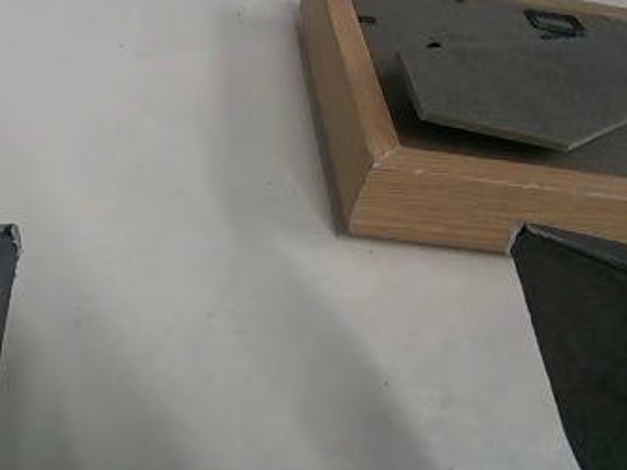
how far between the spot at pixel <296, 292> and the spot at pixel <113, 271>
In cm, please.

3.9 cm

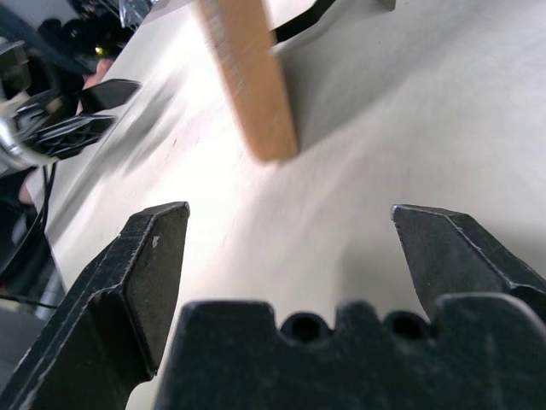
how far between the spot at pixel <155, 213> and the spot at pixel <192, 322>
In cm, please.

3.5 cm

